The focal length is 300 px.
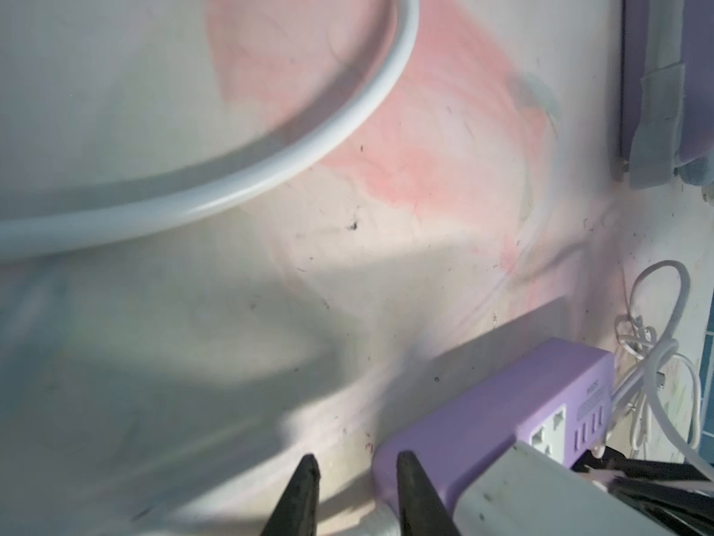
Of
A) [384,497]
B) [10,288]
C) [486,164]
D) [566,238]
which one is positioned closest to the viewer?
[10,288]

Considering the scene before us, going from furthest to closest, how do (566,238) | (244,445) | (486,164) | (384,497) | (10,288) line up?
(566,238), (486,164), (384,497), (244,445), (10,288)

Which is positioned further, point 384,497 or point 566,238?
point 566,238

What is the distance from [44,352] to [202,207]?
0.04 m

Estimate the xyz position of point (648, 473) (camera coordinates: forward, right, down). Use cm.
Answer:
(18.3, 18.6, 12.2)

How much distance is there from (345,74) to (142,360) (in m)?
0.10

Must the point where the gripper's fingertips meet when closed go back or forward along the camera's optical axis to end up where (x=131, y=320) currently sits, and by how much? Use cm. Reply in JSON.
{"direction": "back", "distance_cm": 1.8}

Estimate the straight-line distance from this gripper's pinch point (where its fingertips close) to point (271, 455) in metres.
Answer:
0.03

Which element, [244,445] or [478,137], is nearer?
[244,445]

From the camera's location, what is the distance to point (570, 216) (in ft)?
0.62

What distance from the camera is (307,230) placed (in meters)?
0.10

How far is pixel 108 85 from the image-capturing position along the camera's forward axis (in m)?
0.07

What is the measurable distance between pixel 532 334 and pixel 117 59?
0.21m

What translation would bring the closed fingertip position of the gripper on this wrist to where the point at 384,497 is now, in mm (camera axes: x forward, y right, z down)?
(26, 11, 32)

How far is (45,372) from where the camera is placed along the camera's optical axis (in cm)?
6.6

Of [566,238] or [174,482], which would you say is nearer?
[174,482]

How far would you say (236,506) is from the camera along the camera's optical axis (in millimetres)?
91

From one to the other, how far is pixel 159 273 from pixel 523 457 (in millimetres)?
137

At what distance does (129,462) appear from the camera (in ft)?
0.25

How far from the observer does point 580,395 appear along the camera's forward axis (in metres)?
0.15

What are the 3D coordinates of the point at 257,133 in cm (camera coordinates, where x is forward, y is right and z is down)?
(8.6, -2.8, -3.5)

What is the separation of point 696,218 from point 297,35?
1.628 ft

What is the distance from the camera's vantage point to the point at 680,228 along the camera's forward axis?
0.33 meters

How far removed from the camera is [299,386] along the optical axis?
99 mm

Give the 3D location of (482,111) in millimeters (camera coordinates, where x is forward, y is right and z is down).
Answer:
(136, 55, -64)

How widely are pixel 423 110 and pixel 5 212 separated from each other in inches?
4.73

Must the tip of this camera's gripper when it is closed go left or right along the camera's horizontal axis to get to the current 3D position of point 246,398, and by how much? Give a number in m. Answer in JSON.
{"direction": "left", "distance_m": 0.034}
